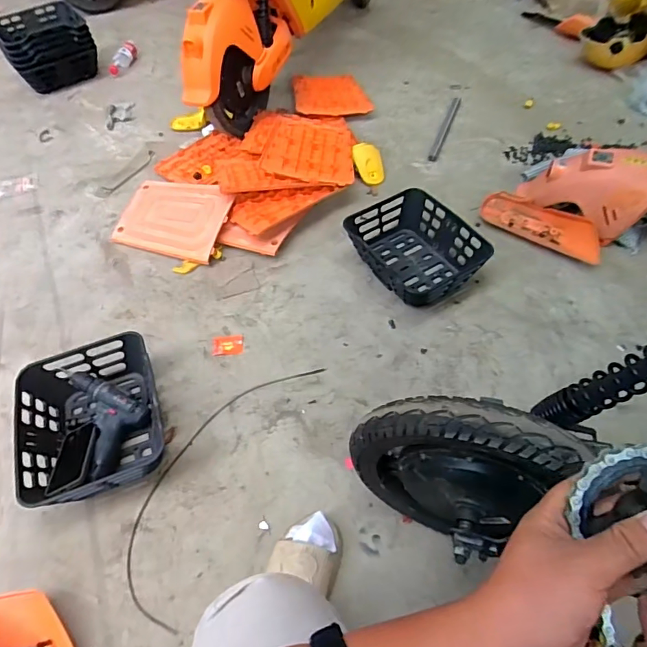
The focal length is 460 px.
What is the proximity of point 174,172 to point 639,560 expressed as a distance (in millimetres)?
1450

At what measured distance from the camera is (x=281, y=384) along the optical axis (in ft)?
3.407

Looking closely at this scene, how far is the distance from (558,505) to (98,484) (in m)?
0.786

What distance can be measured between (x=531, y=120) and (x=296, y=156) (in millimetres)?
738

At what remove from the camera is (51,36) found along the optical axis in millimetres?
1626

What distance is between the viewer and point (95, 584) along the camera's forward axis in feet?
2.631

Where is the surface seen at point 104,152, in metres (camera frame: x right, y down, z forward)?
(-0.723, -0.566, 1.522)

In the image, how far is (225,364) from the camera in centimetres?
106.5

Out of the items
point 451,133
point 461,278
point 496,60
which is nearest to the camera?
point 461,278

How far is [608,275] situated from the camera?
42.04 inches

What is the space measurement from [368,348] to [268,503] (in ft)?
1.319

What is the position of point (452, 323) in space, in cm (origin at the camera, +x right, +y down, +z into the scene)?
(30.5, -0.1, 108.6)

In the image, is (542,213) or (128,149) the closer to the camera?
(542,213)

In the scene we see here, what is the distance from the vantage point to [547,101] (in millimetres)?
1448

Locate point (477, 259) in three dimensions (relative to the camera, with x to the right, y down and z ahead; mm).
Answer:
(360, -150, 1075)

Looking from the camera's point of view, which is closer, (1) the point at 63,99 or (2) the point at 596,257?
(2) the point at 596,257

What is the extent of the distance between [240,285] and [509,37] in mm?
1396

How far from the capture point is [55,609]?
76.9cm

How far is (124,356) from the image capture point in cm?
101.4

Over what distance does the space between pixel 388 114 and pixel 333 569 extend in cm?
137.1

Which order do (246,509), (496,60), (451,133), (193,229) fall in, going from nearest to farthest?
(246,509), (193,229), (451,133), (496,60)

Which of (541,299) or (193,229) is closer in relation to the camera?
(541,299)

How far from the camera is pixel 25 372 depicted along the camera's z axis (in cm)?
93.1
